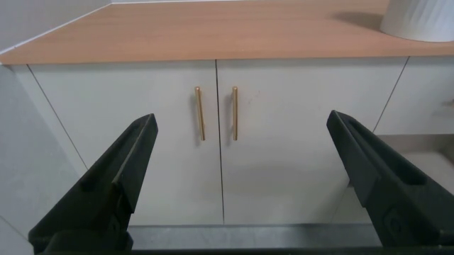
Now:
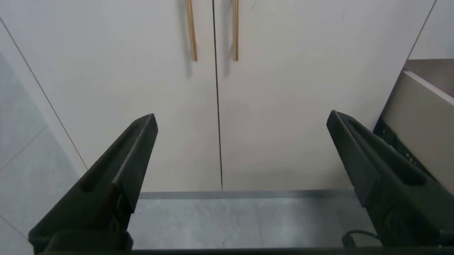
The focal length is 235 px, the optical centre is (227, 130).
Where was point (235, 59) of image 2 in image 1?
[235, 139]
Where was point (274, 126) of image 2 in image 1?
[268, 178]
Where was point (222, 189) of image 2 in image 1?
[223, 222]
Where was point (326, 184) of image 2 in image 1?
[314, 218]
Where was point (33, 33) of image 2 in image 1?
[75, 118]
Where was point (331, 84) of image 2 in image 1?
[313, 150]
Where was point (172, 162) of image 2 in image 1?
[181, 203]
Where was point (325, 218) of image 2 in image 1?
[314, 246]
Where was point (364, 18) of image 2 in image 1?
[337, 108]
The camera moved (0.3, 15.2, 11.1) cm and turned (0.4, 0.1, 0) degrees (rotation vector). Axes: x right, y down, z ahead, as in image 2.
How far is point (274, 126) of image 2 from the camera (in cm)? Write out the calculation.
Same point in image 1: (268, 178)
Lens distortion: small
Without the rotation = (268, 178) rotated by (-0.4, -0.1, 0) degrees = (268, 180)
Disparity in y = 180 - 126 = 54 px
Pixels from centre = 180 - 130 = 50 px
Depth = (focal length × move down - pixels from centre × move ahead) / disparity = (235 × 15.2 - 50 × 11.1) / 54 = (3572 - 555) / 54 = 3017 / 54 = 55.9 cm
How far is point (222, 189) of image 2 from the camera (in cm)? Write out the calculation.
Same point in image 1: (223, 222)
Lens distortion: small
Without the rotation = (223, 222) rotated by (-0.4, -0.1, 0) degrees = (223, 224)
Disparity in y = 224 - 189 = 35 px
Pixels from centre = 224 - 130 = 94 px
Depth = (focal length × move down - pixels from centre × move ahead) / disparity = (235 × 15.2 - 94 × 11.1) / 35 = (3572 - 1043.4) / 35 = 2528.6 / 35 = 72.2 cm
